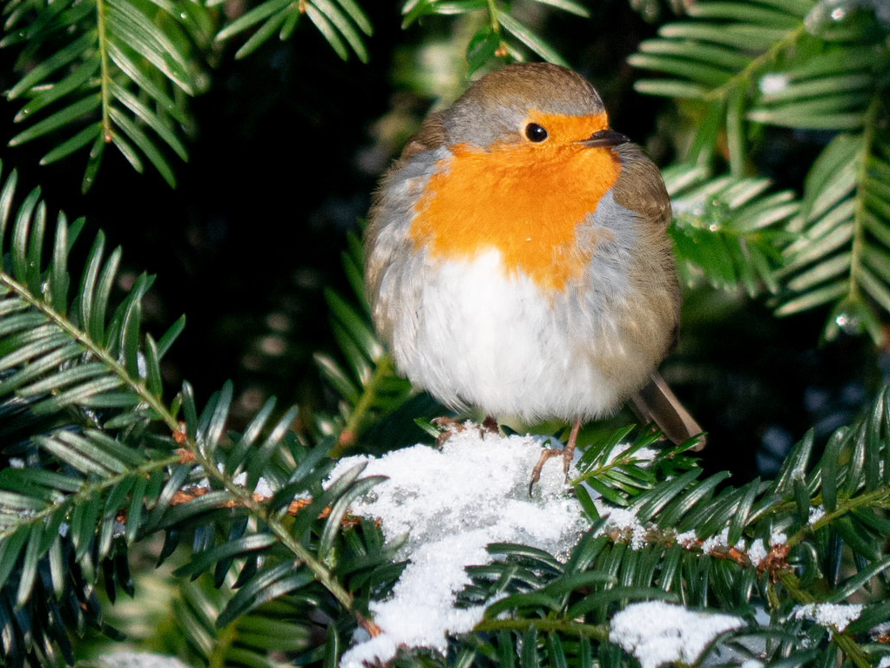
how wide the bird near (529, 258) is?
[a] 7.6 centimetres
[b] 12.1 centimetres
[c] 31.0 centimetres
[d] 19.4 centimetres
Answer: a
How far away does the bird near (529, 258) sit from the point where this was shot?
[a] 51.2 centimetres
[b] 31.9 centimetres
Answer: b
